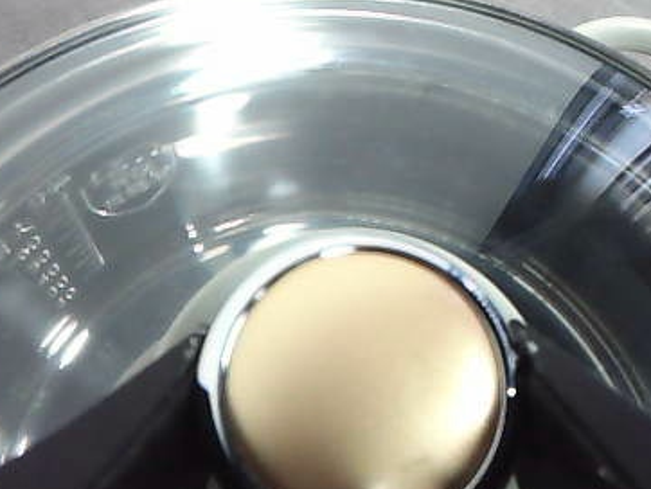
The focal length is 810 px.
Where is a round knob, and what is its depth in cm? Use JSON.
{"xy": [365, 391], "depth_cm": 10.3}
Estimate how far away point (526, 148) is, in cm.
19.7
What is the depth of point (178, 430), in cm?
11.0
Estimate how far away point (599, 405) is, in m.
0.10
